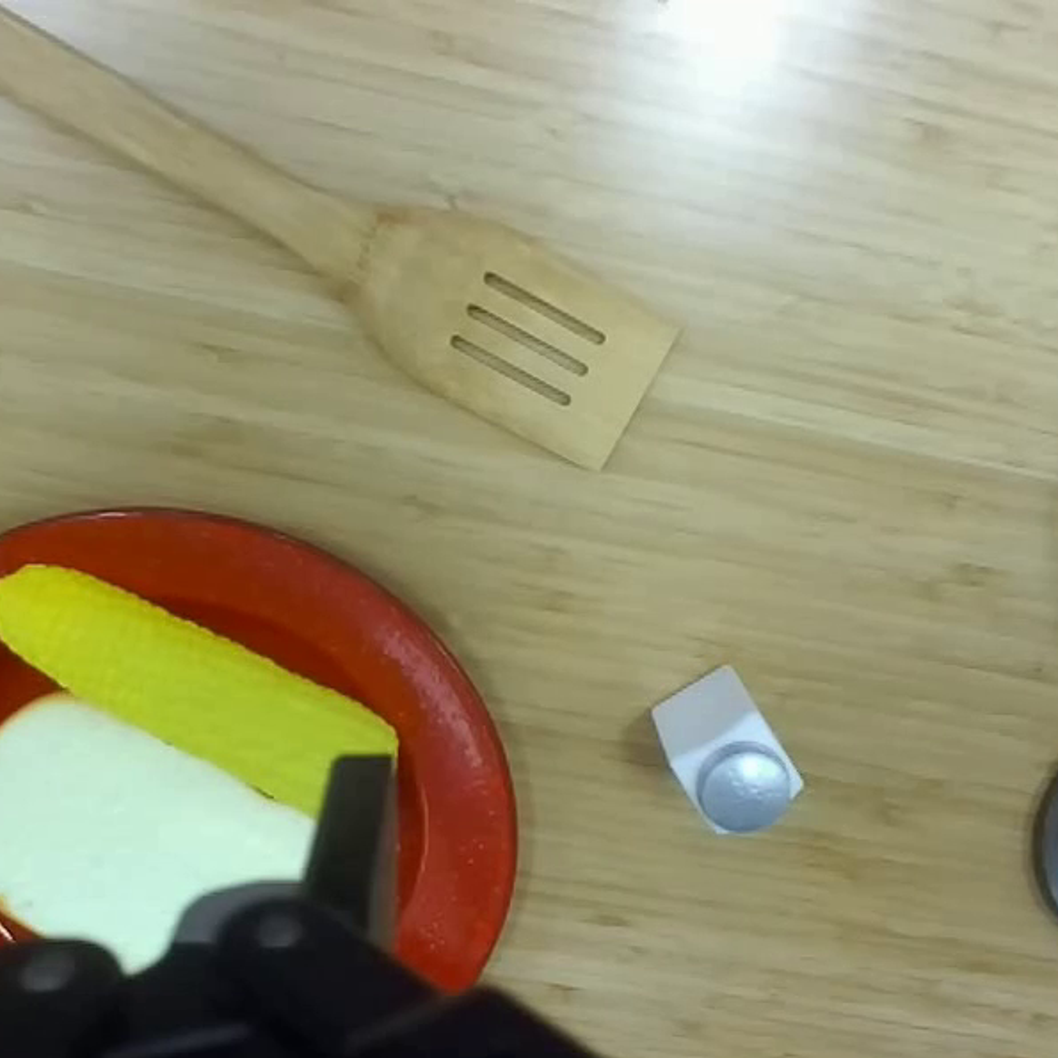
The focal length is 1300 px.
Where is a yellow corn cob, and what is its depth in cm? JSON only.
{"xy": [132, 660], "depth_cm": 42.2}
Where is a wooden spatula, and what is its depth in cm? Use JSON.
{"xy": [495, 322], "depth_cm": 43.1}
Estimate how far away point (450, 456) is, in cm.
45.0
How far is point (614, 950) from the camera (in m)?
0.535
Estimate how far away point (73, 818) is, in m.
0.459
